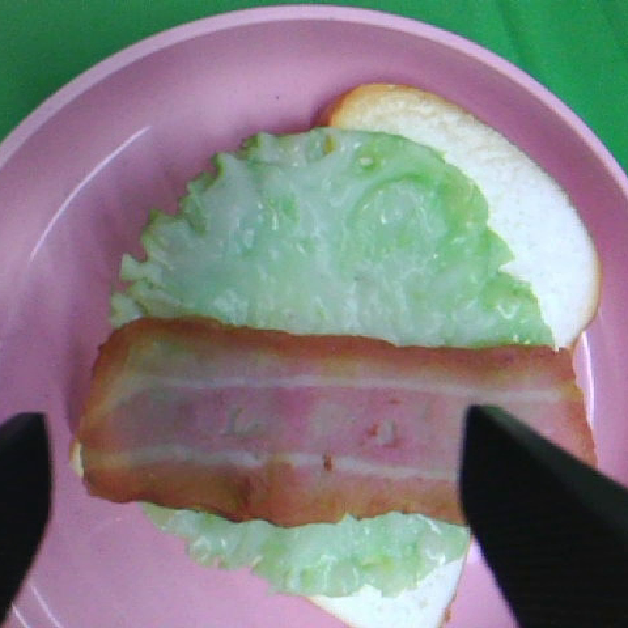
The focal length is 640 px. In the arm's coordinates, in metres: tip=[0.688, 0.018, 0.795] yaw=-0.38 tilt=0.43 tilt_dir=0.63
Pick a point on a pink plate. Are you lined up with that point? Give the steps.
Pink plate: at (3, 327)
Where the gripper would land: (219, 419)
Offset right in the image ~ -0.049 m
Offset up in the image ~ 0.020 m
Image right, in the arm's axes = (cos(yaw), sin(yaw)) = (cos(-0.38), sin(-0.38)) = (0.929, -0.371)
Image up, in the arm's axes = (-sin(yaw), cos(yaw)) = (0.371, 0.929)
Move = offset right * image right + offset up * image up = -0.049 * (0.929, -0.371) + 0.020 * (0.371, 0.929) = (-0.038, 0.037) m
Goal = tip + move = (0.688, 0.018) + (-0.038, 0.037) = (0.650, 0.055) m
Length of the move = sqrt((-0.038)**2 + 0.037**2) = 0.053 m
Lined up (within 0.02 m)? 0.053 >= 0.02, so no
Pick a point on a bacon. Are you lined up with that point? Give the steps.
Bacon: at (241, 424)
Where the gripper would land: (219, 419)
Offset right in the image ~ 0.006 m
Offset up in the image ~ -0.001 m
Image right, in the arm's axes = (cos(yaw), sin(yaw)) = (cos(-0.38), sin(-0.38)) = (0.929, -0.371)
Image up, in the arm's axes = (-sin(yaw), cos(yaw)) = (0.371, 0.929)
Move = offset right * image right + offset up * image up = 0.006 * (0.929, -0.371) + (-0.001) * (0.371, 0.929) = (0.005, -0.003) m
Goal = tip + move = (0.688, 0.018) + (0.005, -0.003) = (0.693, 0.015) m
Length of the move = sqrt(0.005**2 + (-0.003)**2) = 0.006 m
Lined up (within 0.02 m)? 0.006 < 0.02, so yes
